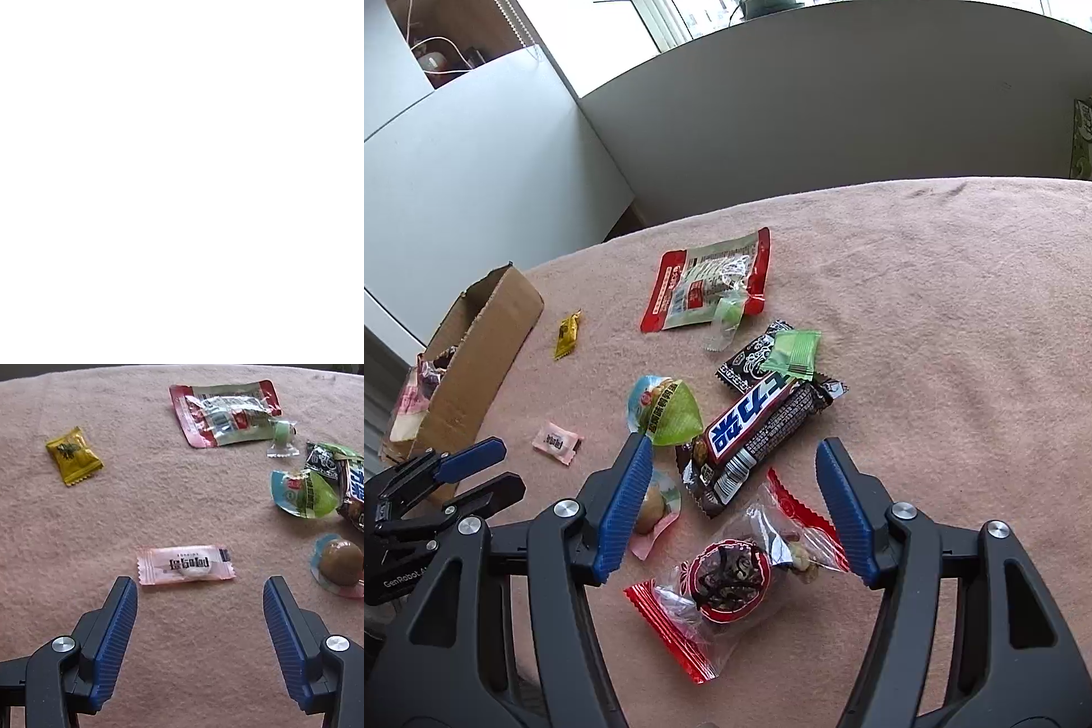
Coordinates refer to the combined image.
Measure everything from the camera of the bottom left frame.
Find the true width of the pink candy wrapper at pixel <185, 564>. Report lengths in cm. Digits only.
1.9

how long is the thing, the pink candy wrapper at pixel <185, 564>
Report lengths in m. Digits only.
0.050

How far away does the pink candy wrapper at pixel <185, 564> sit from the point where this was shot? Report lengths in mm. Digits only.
160

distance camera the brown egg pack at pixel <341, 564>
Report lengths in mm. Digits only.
164

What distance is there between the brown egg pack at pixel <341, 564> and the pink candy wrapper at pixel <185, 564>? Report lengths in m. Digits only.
0.088

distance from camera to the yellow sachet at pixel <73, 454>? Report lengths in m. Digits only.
0.200

